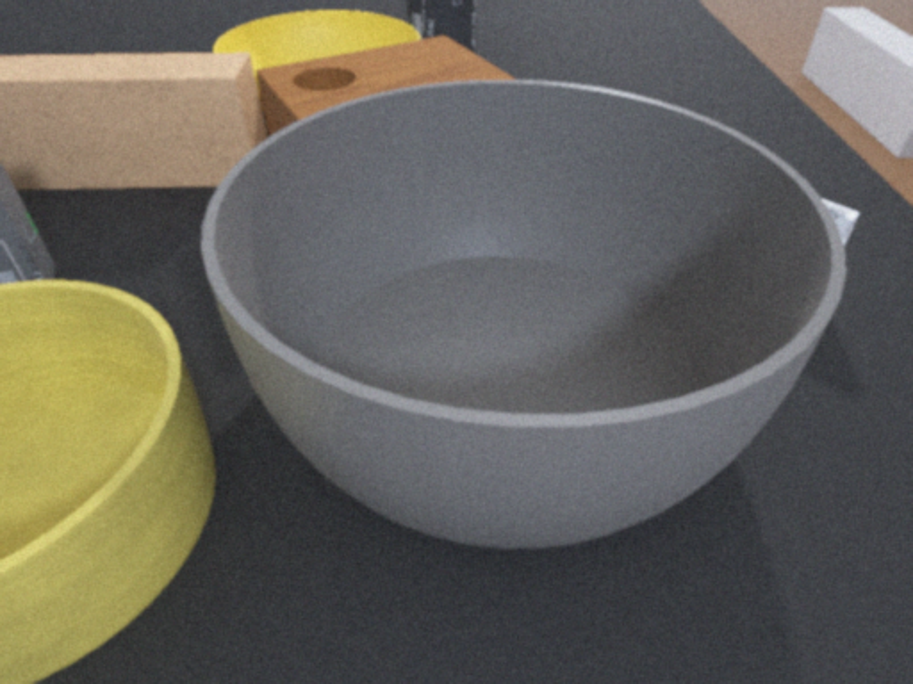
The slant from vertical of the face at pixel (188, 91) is 0 degrees.
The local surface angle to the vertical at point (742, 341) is 17 degrees.
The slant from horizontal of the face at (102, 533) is 90 degrees.
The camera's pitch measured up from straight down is 47 degrees.
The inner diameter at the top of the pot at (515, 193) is 22.5cm.
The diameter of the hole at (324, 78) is 4.0cm.
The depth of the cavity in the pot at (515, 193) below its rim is 9.5cm.
